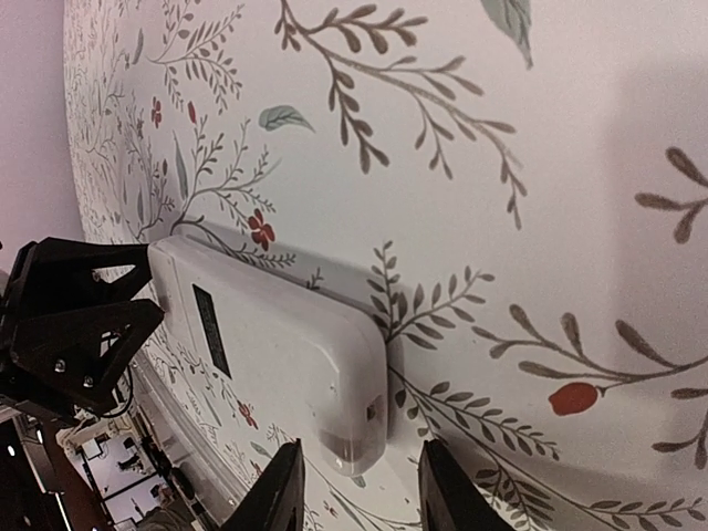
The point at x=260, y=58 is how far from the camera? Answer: About 9.7 centimetres.
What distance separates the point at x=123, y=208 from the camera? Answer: About 26.9 centimetres.
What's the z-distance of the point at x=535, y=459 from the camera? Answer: About 7.3 centimetres.
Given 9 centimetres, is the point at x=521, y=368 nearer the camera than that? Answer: Yes.
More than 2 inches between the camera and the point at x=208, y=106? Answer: Yes.
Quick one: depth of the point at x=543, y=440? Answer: About 7.0 centimetres.
